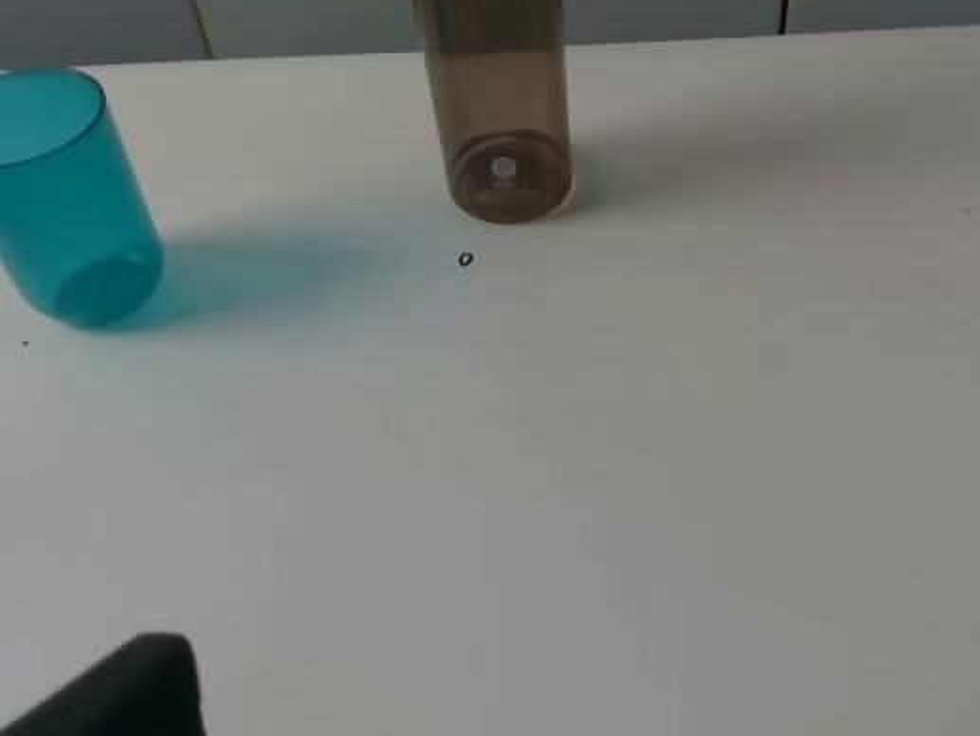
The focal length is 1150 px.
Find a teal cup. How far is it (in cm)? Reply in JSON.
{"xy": [69, 196], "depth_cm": 46.6}
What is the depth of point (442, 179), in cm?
58.3
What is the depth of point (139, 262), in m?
0.512
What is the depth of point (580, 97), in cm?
63.4
